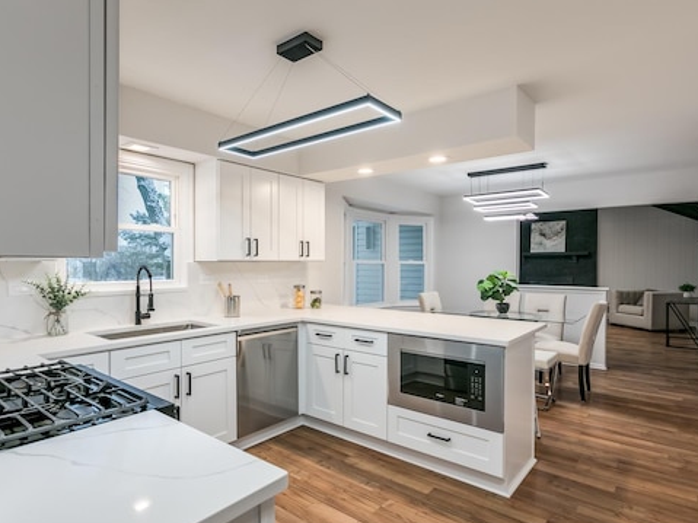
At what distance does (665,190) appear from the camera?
553 centimetres

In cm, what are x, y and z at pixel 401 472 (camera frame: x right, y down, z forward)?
(34, 139, 284)

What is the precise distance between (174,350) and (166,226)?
3.89ft

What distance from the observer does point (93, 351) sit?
2.26 meters

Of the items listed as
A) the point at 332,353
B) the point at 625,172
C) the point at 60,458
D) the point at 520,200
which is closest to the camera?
the point at 60,458

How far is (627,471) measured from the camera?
295 cm

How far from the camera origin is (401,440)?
2970 millimetres

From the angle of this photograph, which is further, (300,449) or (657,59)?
(300,449)

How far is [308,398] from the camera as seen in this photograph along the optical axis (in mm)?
3486

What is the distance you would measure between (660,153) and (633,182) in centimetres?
113

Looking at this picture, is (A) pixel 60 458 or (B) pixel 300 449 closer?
(A) pixel 60 458

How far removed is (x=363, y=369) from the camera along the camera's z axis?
10.3 feet

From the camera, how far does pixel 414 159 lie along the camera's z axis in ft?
11.3

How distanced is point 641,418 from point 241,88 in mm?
4277

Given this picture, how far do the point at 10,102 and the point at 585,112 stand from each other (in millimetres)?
3813

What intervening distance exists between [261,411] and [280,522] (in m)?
1.03

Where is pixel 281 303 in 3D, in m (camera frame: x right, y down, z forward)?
(-0.67, 0.42, 4.21)

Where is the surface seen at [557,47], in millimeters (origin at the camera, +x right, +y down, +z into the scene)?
(1108, -1145, 2426)

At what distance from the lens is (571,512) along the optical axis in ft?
8.01

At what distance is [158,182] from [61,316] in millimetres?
1277

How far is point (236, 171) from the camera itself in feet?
11.4

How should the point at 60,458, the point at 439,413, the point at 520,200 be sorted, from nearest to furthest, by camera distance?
the point at 60,458
the point at 439,413
the point at 520,200

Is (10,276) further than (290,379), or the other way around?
(290,379)
